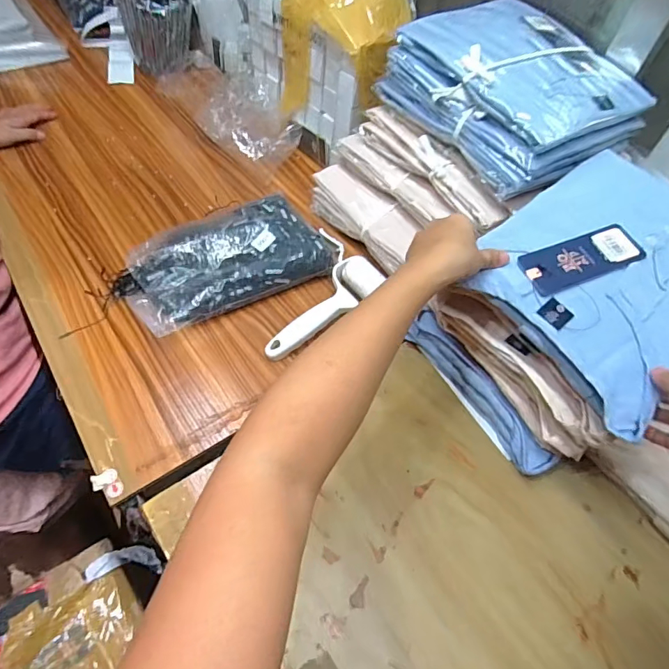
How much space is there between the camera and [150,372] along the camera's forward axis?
0.529m

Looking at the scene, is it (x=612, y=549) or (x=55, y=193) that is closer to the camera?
(x=612, y=549)

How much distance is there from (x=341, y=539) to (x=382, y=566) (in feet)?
0.146

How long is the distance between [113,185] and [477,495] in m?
0.694

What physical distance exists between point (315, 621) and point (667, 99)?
0.719 metres

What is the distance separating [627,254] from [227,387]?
438 millimetres

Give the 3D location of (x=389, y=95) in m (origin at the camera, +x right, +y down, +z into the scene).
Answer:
(0.074, -0.319, 0.594)

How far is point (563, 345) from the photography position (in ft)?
1.284

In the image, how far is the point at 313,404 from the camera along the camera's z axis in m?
0.280

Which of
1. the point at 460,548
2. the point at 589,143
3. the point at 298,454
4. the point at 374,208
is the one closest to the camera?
the point at 298,454

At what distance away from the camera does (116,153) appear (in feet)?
2.509

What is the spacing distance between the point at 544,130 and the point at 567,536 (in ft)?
1.370

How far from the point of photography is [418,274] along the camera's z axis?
0.348m

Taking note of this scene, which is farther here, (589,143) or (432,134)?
(432,134)

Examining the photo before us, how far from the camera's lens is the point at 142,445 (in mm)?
475

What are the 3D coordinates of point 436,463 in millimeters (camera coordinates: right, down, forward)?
(111, 140, 492)

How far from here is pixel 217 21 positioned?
36.03 inches

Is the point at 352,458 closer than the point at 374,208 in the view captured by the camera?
Yes

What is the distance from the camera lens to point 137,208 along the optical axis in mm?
692

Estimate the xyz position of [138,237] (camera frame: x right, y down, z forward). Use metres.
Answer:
(-0.288, -0.143, 0.655)

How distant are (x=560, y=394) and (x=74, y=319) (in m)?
0.561

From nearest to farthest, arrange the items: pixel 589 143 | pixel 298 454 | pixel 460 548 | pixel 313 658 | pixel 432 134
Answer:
pixel 298 454, pixel 313 658, pixel 460 548, pixel 589 143, pixel 432 134

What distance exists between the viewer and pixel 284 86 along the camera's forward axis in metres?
0.777
